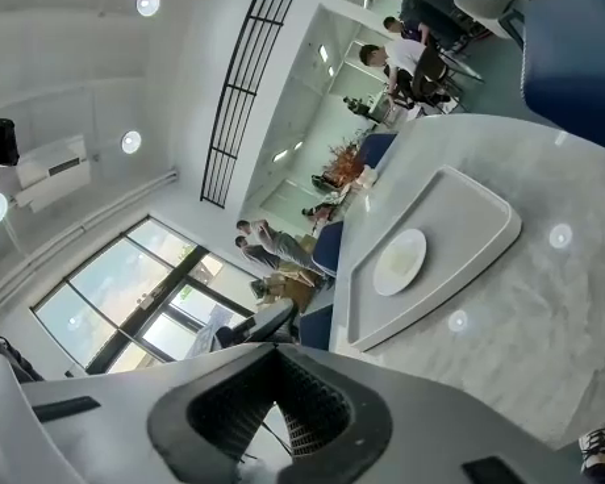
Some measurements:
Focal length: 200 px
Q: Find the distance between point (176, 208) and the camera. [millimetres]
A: 4334 mm
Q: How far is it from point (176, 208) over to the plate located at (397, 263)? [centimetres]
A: 521.2 cm
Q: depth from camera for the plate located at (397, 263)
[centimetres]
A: 40.8 cm
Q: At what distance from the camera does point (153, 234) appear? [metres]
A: 3.781 m
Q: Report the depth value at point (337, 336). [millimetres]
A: 517 mm
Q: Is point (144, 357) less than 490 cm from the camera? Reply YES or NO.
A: YES
